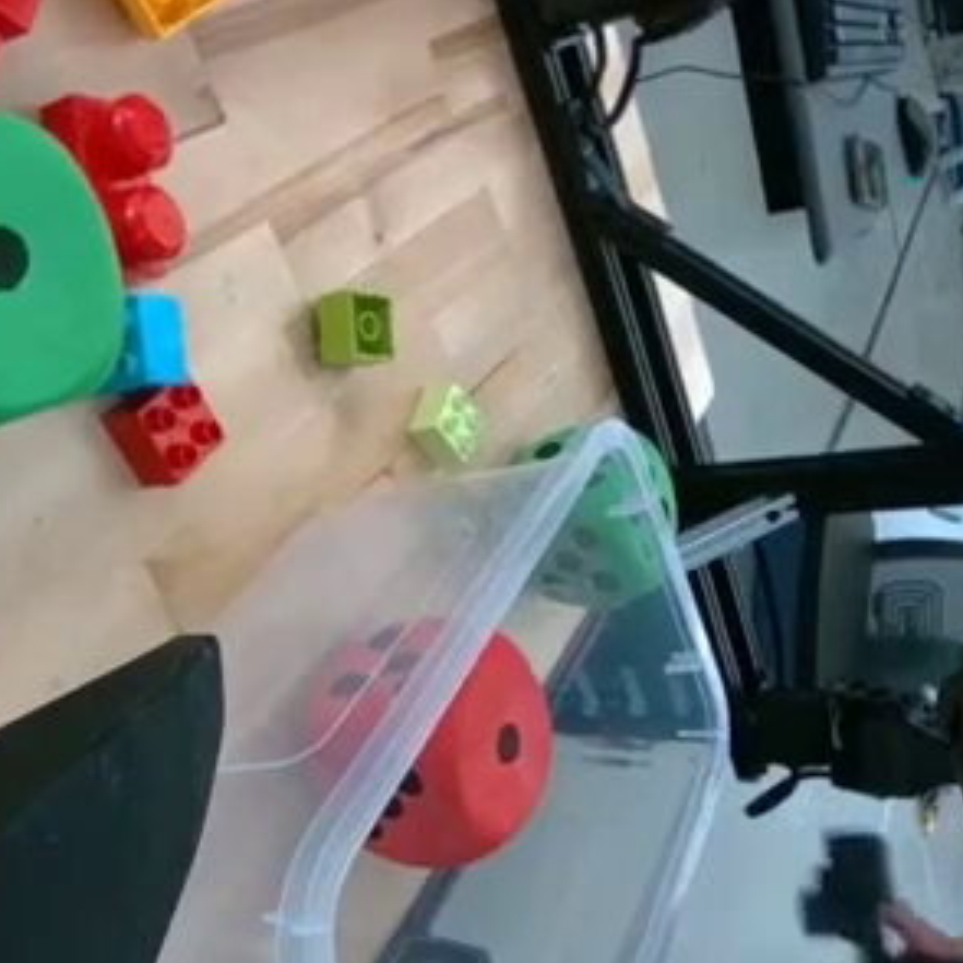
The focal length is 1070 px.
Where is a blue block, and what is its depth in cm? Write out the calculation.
Position in the image: (155, 319)
Opposite edges: (145, 296), (145, 388)
Size in the image = 388 - 296 = 92 px
Real size ≈ 3.2 cm
Distance = focal length · real size / size in the image = 1070 · 3.2 / 92 = 37.2 cm
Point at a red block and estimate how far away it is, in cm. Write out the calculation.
Position in the image: (162, 424)
Opposite edges: (125, 457), (207, 409)
Size in the image = √((207 - 125)² + (457 - 409)²) = 95 px
Real size ≈ 3.5 cm
Distance = focal length · real size / size in the image = 1070 · 3.5 / 95 = 39.4 cm
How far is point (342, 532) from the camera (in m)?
0.474
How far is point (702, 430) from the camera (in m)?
0.886
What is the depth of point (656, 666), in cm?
48.2
